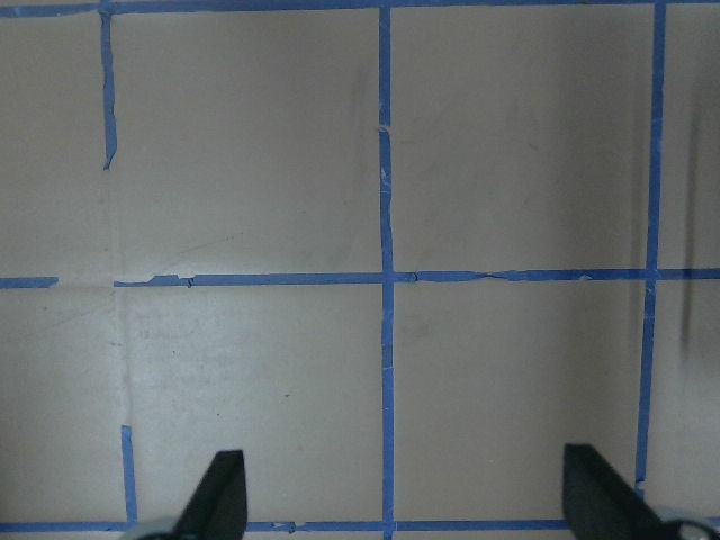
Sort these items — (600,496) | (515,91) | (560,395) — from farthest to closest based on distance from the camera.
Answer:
(560,395)
(515,91)
(600,496)

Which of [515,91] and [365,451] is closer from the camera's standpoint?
[515,91]

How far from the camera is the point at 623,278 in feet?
1.55

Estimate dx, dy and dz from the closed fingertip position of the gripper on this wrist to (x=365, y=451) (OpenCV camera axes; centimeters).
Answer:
(-0.9, 11.3, 33.3)

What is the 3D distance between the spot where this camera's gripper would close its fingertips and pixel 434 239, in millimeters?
327

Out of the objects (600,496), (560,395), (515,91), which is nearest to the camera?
(600,496)

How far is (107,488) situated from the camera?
49.9cm

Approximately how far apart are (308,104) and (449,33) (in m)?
0.14

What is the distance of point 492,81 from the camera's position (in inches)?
17.93

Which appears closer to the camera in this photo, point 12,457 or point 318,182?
point 318,182

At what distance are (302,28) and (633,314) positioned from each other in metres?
0.39

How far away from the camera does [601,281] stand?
0.47 meters

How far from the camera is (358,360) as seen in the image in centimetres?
48.3

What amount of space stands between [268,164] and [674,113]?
1.181 feet

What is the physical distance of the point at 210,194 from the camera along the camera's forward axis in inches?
18.42

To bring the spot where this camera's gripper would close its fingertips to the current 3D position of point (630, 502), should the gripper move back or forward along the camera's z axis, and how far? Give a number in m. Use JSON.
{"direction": "back", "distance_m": 0.047}

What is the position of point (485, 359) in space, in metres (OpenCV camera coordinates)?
(0.113, 0.082, 0.482)

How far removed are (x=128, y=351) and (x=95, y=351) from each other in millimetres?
32

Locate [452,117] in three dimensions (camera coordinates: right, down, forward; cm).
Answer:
(7.9, -13.4, 45.9)

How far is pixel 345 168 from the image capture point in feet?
1.52

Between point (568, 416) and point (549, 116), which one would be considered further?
point (568, 416)

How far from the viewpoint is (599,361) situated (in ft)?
1.58

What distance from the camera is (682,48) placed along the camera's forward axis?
1.479ft

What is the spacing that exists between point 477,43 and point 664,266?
0.26m

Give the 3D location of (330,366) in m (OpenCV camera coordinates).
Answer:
(-0.030, 0.089, 0.484)

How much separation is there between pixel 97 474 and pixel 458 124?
0.47 meters

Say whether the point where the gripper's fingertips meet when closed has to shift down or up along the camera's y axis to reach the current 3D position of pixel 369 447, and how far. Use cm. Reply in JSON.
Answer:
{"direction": "down", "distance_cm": 10.9}
